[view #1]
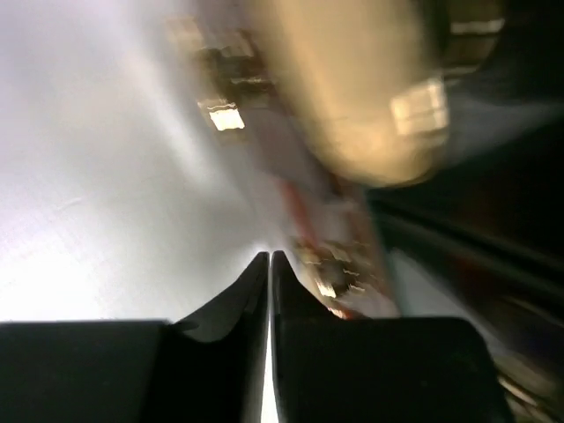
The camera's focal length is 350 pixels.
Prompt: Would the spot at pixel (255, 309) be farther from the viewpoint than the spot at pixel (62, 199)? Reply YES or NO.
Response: NO.

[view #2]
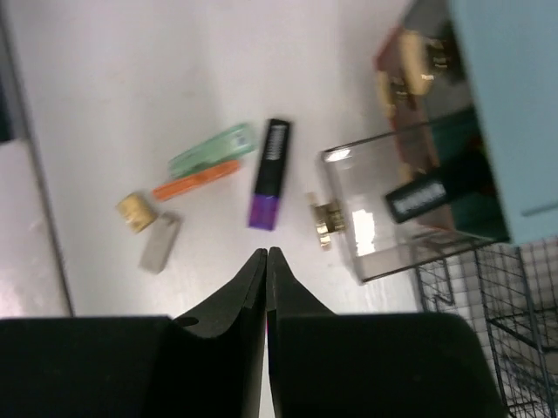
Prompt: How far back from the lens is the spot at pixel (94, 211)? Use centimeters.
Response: The camera is separated from the spot at pixel (94, 211) by 33.9 cm.

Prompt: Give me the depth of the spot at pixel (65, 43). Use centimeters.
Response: The distance between the lens and the spot at pixel (65, 43) is 33.2 cm.

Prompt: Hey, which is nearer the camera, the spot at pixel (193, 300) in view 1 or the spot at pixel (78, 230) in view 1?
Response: Depth-wise, of the spot at pixel (193, 300) in view 1 and the spot at pixel (78, 230) in view 1, the nearer is the spot at pixel (78, 230) in view 1.

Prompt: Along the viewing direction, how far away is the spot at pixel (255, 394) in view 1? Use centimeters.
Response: The depth of the spot at pixel (255, 394) in view 1 is 7.1 cm.

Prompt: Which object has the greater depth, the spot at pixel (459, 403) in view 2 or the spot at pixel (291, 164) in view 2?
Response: Of the pair the spot at pixel (459, 403) in view 2 and the spot at pixel (291, 164) in view 2, the one farther out is the spot at pixel (291, 164) in view 2.

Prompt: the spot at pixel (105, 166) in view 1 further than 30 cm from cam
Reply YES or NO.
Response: NO.

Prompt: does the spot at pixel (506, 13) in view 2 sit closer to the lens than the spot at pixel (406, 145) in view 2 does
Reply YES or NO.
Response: YES.

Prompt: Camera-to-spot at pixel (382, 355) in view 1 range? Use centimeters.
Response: The distance from the camera to the spot at pixel (382, 355) in view 1 is 3.2 cm.

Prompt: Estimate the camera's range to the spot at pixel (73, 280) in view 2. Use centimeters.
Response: In camera coordinates, the spot at pixel (73, 280) in view 2 has a depth of 34.3 cm.

